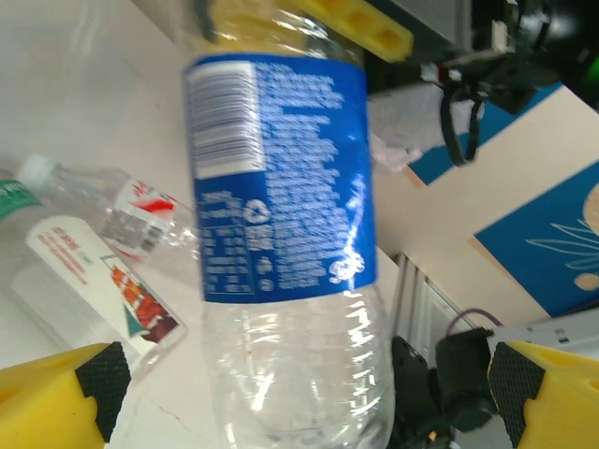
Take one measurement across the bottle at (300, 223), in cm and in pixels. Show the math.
Real span ≈ 5.8 cm
Edge pixels: (200, 232), (372, 217)
Apparent span = sqrt((372 - 200)^2 + (232 - 217)^2) = 173 px
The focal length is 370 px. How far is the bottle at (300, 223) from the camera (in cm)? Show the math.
Distance from the camera = focal length * real span / apparent span = 370 * 5.8 / 173 = 12.4 cm
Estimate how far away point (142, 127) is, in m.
0.454
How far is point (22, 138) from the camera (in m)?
0.343
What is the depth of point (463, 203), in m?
0.634
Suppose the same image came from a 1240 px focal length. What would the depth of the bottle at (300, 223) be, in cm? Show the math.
Distance from the camera = focal length * real span / apparent span = 1240 * 5.8 / 173 = 41.6 cm
